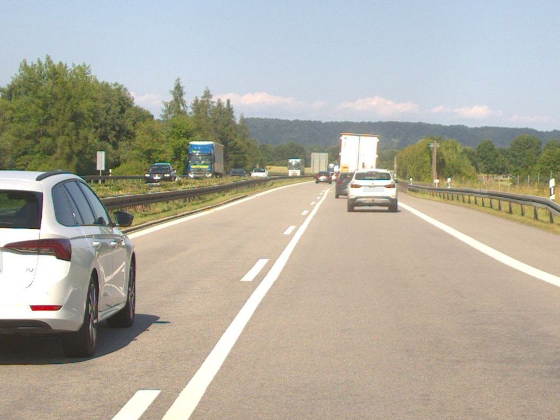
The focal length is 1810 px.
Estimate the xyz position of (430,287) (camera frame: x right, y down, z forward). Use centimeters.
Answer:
(190, 97, 2284)

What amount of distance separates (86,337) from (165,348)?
191cm

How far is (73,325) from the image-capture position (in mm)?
12651

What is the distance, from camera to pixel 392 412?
11.3m

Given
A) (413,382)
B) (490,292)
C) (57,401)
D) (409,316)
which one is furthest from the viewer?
(490,292)

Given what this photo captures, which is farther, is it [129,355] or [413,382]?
[129,355]

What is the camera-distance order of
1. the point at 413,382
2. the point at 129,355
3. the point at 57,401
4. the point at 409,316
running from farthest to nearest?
the point at 409,316 → the point at 129,355 → the point at 413,382 → the point at 57,401

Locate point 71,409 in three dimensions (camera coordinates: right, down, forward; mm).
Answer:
(-1307, 1244, 11413)

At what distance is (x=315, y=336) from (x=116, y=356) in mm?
2313

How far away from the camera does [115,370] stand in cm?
1354

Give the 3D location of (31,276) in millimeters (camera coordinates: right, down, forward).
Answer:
(-1588, 424, 11623)

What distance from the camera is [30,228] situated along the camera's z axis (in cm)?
1144

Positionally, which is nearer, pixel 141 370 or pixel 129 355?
pixel 141 370

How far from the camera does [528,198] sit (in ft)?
191

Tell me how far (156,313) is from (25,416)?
750cm

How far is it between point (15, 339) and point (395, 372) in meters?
3.30

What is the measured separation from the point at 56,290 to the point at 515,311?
323 inches

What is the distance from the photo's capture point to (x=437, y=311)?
18828 millimetres

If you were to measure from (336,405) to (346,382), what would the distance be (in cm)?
121

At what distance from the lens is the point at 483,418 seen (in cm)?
1104

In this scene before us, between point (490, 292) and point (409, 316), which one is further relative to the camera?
point (490, 292)

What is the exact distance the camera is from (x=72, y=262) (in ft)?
40.9

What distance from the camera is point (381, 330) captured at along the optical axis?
55.2ft
